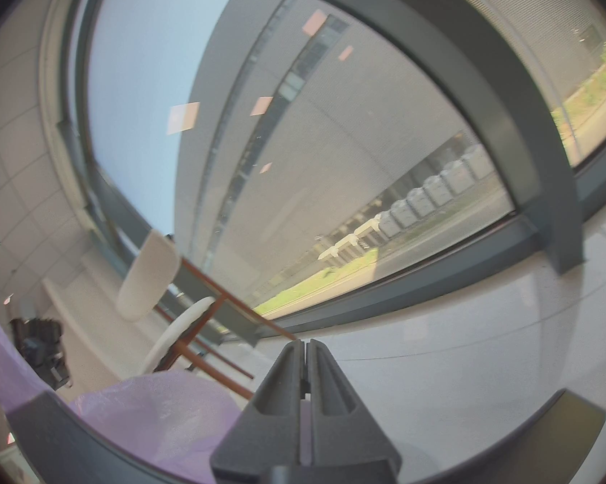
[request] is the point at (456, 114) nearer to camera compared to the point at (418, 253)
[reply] Yep.
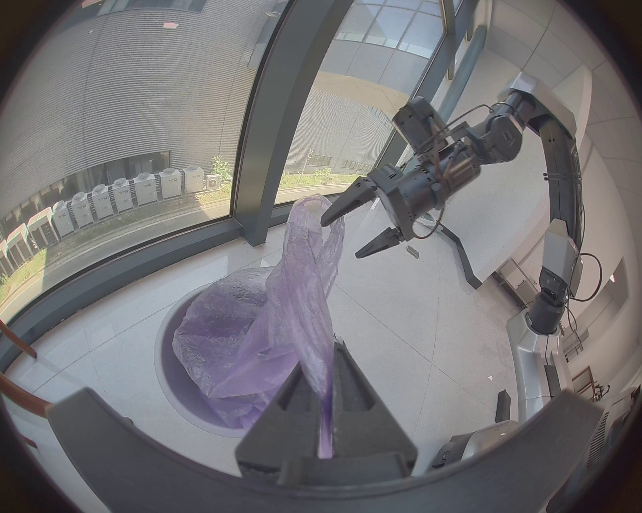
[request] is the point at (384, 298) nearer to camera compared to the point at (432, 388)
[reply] Nope.
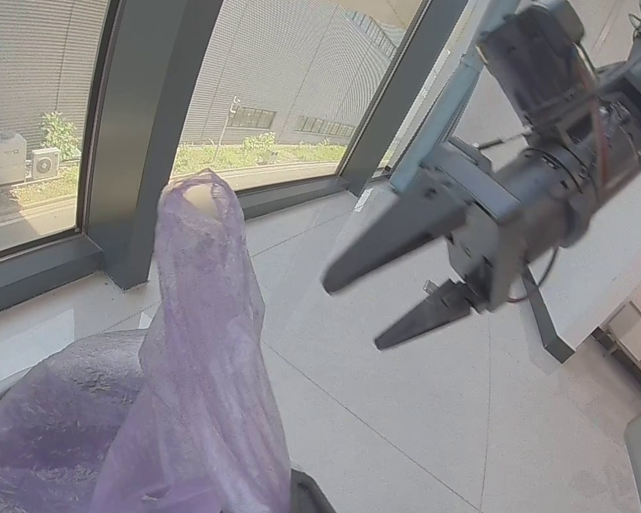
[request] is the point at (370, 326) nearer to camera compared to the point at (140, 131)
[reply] Nope.
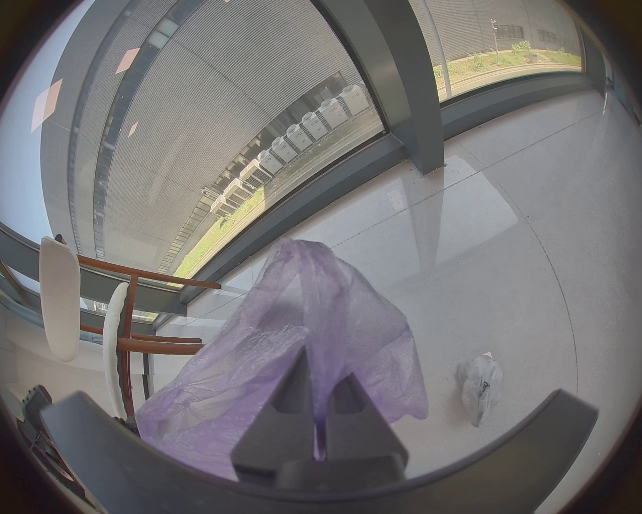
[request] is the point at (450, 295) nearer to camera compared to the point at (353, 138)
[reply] Yep.
